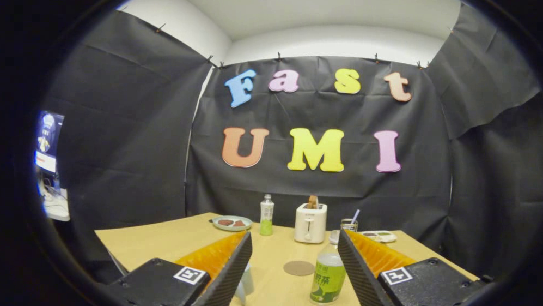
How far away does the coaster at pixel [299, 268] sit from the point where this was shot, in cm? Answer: About 40.5 cm
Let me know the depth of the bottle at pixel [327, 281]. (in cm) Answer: About 20.8 cm
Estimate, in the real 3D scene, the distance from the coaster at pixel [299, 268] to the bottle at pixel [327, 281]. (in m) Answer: About 0.240 m
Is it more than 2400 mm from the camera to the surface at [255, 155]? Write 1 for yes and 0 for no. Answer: 0
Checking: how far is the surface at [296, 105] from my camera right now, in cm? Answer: About 112.9 cm
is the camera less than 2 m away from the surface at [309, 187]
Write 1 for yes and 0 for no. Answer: 1
